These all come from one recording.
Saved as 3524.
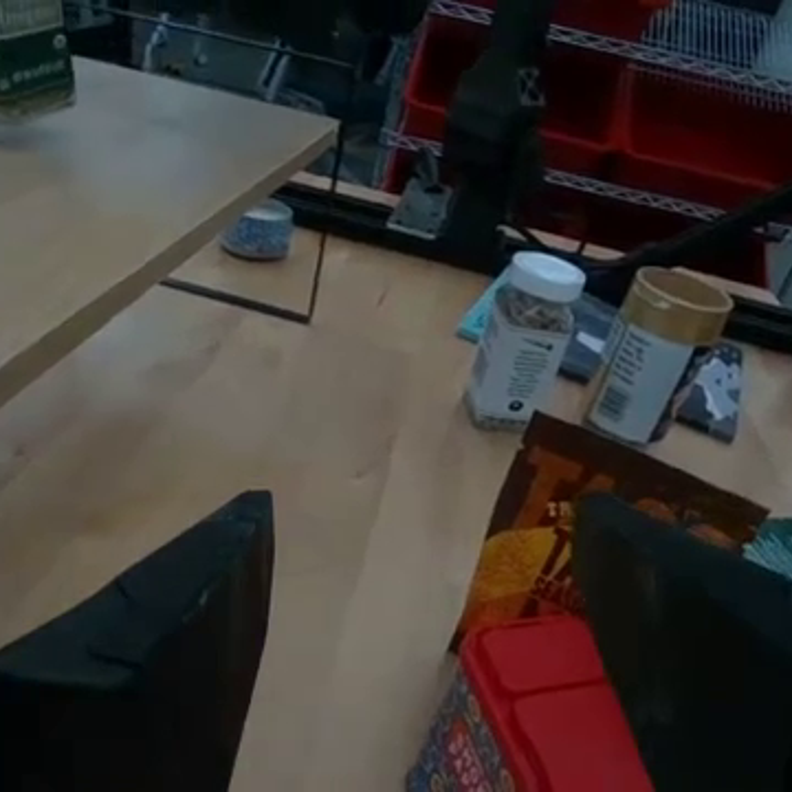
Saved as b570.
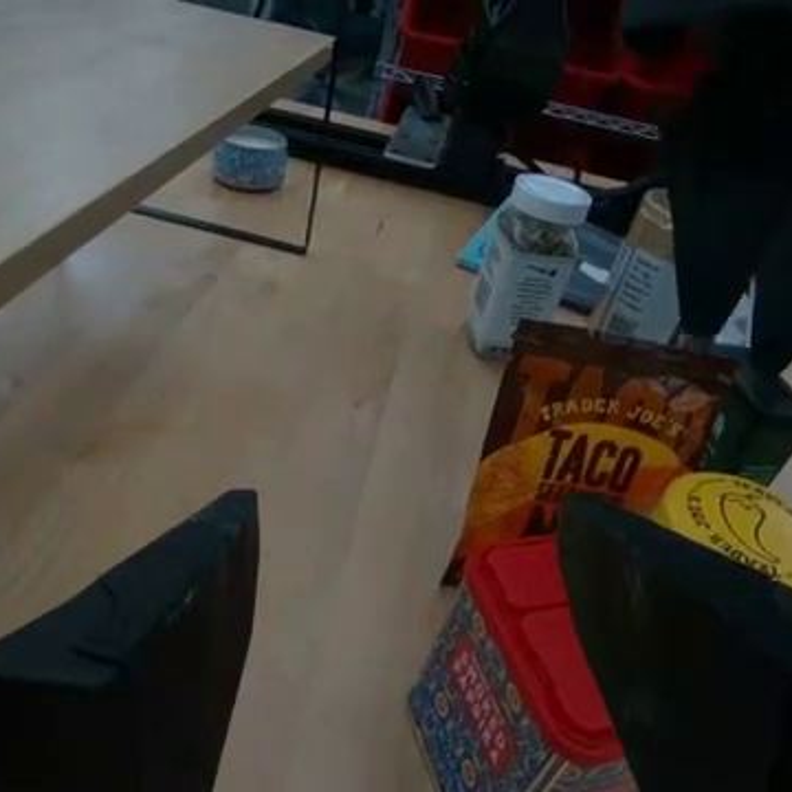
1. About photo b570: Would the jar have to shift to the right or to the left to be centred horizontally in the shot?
Left.
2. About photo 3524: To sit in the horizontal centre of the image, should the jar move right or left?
Left.
